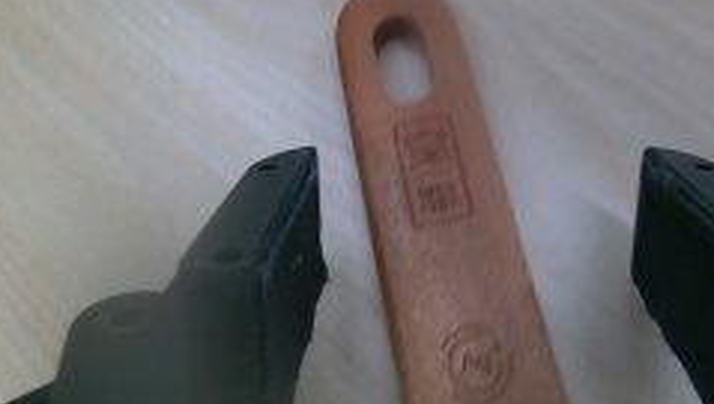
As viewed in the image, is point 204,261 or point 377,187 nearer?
point 204,261

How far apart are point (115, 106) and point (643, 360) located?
11.3 cm

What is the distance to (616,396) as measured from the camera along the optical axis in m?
0.105

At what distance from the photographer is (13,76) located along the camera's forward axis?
14.5cm

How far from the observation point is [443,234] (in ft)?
0.365

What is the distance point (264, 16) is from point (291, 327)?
0.083m

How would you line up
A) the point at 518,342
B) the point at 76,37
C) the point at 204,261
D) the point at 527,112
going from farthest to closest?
the point at 76,37
the point at 527,112
the point at 518,342
the point at 204,261

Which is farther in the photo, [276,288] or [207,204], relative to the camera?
[207,204]

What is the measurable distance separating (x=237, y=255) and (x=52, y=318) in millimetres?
69

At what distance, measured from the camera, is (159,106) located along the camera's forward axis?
0.137 metres

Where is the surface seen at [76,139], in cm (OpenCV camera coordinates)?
(-5.6, -1.3, 13.7)

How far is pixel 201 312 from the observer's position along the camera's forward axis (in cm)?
7.1

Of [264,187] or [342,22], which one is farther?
[342,22]

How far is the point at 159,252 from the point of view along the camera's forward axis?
12.6 cm

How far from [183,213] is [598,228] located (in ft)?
0.254

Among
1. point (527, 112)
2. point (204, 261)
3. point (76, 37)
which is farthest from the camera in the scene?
point (76, 37)

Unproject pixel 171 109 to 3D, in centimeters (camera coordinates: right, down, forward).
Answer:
(-3.7, -1.9, 13.6)

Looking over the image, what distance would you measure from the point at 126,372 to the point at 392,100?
0.248ft

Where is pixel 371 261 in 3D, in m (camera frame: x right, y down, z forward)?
(0.003, 0.011, 0.119)

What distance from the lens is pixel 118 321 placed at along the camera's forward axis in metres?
0.068

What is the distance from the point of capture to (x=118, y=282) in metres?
0.125

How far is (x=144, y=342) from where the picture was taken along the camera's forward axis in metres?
0.065

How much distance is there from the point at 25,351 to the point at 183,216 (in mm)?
35
